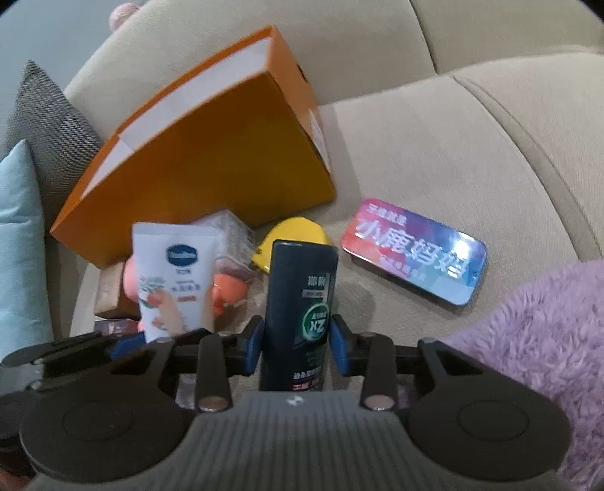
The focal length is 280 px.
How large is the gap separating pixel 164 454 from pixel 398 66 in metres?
0.428

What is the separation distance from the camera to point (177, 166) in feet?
0.654

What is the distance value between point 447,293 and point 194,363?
0.467ft

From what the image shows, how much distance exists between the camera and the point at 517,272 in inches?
5.75

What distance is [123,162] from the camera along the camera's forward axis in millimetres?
188

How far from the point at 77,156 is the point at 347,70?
1.579ft

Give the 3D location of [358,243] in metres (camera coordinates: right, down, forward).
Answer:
(0.036, -0.009, 0.196)

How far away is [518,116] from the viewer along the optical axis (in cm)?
19.3

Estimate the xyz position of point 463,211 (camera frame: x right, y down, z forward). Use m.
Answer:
(0.115, -0.033, 0.183)

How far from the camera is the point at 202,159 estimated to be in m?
0.197

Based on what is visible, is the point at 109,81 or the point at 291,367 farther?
the point at 109,81

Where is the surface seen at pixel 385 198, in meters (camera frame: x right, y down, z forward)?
(0.063, -0.048, 0.219)

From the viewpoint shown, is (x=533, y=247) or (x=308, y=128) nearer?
(x=533, y=247)

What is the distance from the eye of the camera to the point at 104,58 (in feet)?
0.942

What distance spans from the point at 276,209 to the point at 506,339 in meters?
0.207

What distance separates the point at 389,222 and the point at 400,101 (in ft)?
0.594

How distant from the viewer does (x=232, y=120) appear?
0.569ft

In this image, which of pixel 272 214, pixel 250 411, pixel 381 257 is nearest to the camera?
pixel 250 411

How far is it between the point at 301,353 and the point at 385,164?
0.187m

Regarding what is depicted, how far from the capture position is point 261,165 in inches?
8.17

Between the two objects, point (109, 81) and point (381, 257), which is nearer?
point (381, 257)

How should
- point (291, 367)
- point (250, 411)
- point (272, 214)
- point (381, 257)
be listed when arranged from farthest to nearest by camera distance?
1. point (272, 214)
2. point (381, 257)
3. point (291, 367)
4. point (250, 411)

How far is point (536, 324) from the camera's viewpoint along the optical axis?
126 millimetres
